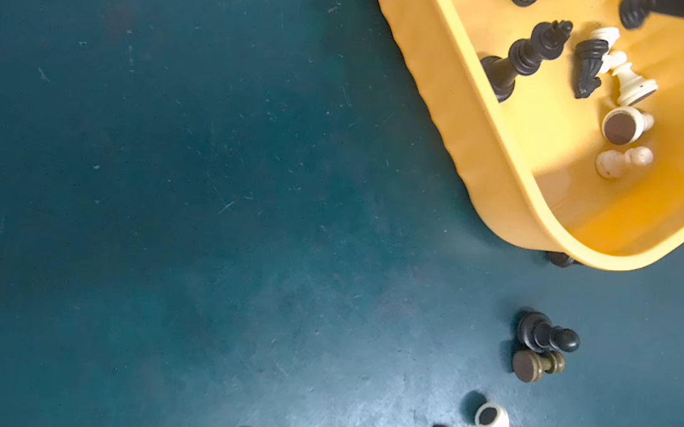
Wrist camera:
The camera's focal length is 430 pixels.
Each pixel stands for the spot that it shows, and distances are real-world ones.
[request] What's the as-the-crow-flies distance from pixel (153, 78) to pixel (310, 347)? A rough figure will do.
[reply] 143 millimeters
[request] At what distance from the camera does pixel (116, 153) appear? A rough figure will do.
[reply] 197 millimeters
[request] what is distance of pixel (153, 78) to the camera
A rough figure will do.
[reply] 205 millimeters
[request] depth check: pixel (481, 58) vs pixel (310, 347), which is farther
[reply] Pixel (481, 58)
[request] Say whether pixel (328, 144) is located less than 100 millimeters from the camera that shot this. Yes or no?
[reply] No
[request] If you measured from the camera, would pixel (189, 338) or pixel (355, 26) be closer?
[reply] Pixel (189, 338)
